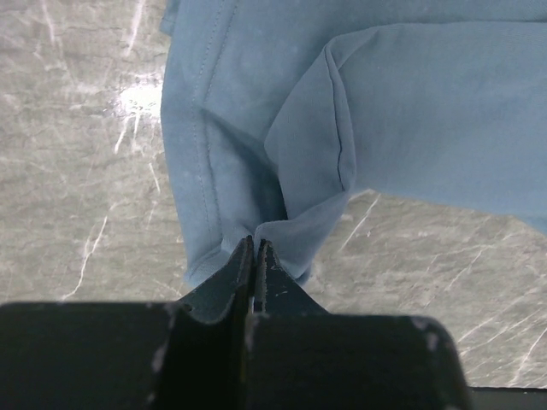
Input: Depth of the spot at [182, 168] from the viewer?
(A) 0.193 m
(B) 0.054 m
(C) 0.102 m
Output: (A)
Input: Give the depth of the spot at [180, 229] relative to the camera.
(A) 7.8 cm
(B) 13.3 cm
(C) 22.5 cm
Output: (C)
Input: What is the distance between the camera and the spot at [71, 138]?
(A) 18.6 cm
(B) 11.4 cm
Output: (A)
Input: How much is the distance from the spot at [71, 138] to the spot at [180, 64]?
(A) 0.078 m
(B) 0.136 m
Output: (A)
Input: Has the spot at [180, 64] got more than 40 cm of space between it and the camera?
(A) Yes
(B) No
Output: (B)
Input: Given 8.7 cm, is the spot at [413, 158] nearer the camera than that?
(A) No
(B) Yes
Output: (A)
